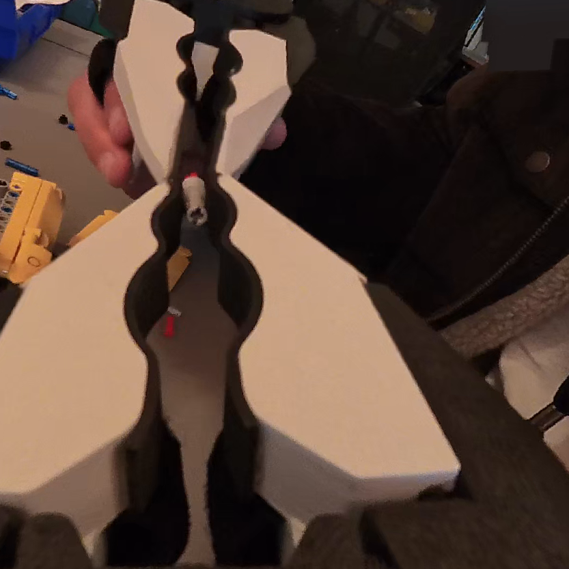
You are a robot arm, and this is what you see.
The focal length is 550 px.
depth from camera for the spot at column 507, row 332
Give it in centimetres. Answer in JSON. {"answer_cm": 38.9}
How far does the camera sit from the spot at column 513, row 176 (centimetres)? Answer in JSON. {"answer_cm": 37.7}
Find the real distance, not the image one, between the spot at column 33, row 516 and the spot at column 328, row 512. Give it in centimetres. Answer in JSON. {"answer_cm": 3.5}
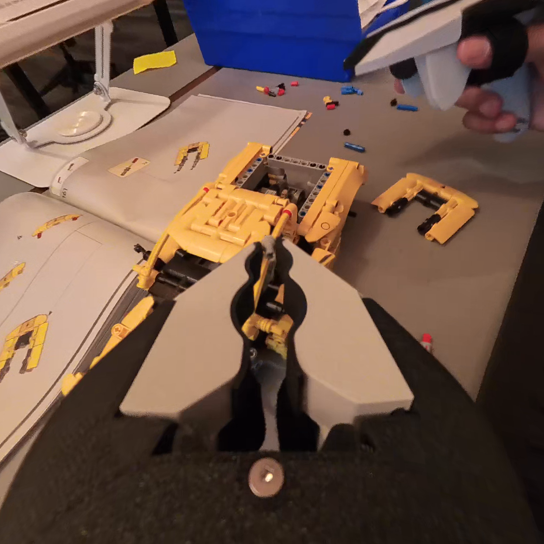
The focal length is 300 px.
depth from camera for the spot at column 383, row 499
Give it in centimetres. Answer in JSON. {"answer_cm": 4.7}
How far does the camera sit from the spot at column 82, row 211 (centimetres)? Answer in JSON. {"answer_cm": 28.7}
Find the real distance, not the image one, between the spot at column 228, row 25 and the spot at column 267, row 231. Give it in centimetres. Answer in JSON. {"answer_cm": 43.2}
